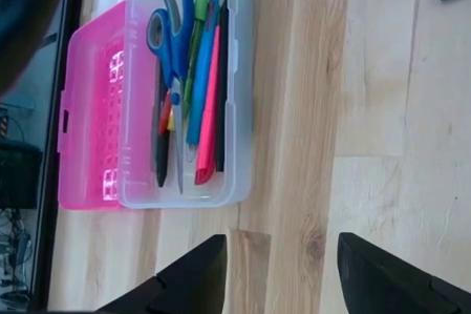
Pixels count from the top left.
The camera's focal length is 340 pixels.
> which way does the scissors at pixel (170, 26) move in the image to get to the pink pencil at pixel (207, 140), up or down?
down
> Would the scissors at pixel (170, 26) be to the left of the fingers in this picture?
yes
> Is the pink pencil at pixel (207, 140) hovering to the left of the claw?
yes
